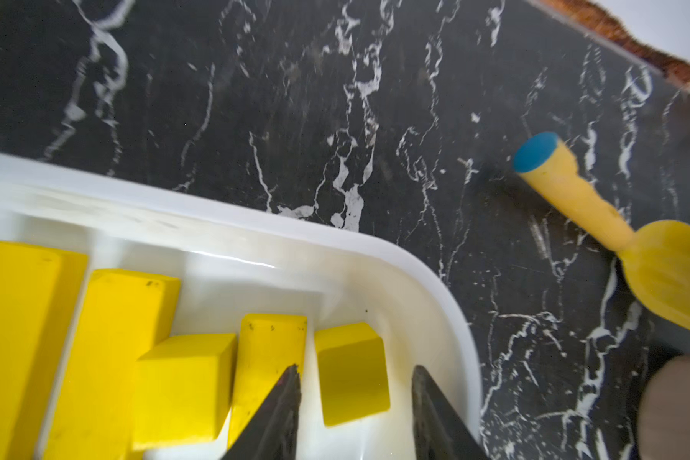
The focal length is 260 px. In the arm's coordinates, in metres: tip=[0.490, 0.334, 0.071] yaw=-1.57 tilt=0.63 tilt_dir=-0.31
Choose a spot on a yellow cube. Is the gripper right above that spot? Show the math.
Yellow cube: pixel (349, 374)
Spot straight below the gripper: (351, 365)
Offset right in the picture ≈ -0.001 m
Offset up in the picture ≈ -0.003 m
Picture right, in the arm's axes = (cos(yaw), sin(yaw)) = (cos(-1.57), sin(-1.57)) = (0.001, -1.000)
Picture up, in the arm's axes = (-sin(yaw), cos(yaw)) = (1.000, 0.001)
Move = offset right × picture right + offset up × picture up = -0.001 × (0.001, -1.000) + (-0.003) × (1.000, 0.001) = (-0.003, 0.001) m
Target = tip + move = (0.490, 0.334) + (-0.003, 0.001) = (0.487, 0.335) m
Distance to move = √((-0.003)² + 0.001²) = 0.003 m
Lined up (within 0.02 m)? 0.003 < 0.02, so yes
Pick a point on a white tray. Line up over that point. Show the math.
White tray: pixel (430, 278)
Spot straight below the gripper: (351, 365)
Offset right in the picture ≈ 0.021 m
Offset up in the picture ≈ 0.035 m
Picture right, in the arm's axes = (cos(yaw), sin(yaw)) = (cos(-1.57), sin(-1.57)) = (0.001, -1.000)
Picture up, in the arm's axes = (-sin(yaw), cos(yaw)) = (1.000, 0.001)
Move = offset right × picture right + offset up × picture up = 0.021 × (0.001, -1.000) + 0.035 × (1.000, 0.001) = (0.035, -0.021) m
Target = tip + move = (0.490, 0.334) + (0.035, -0.021) = (0.525, 0.313) m
Distance to move = √(0.035² + (-0.021)²) = 0.041 m
Already lined up (within 0.02 m)? 0.041 ≥ 0.02, so no
